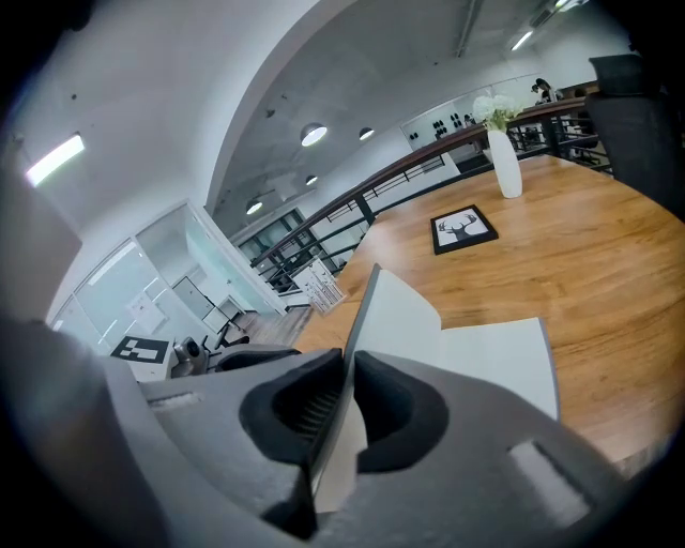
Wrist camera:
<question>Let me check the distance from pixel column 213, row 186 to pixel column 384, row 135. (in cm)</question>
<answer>553.8cm</answer>
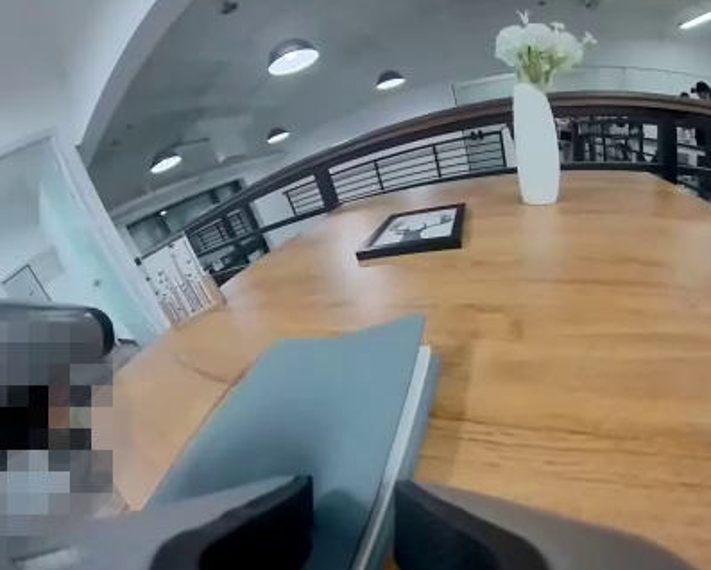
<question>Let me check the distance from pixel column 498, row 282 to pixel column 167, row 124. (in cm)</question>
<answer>542.8cm</answer>
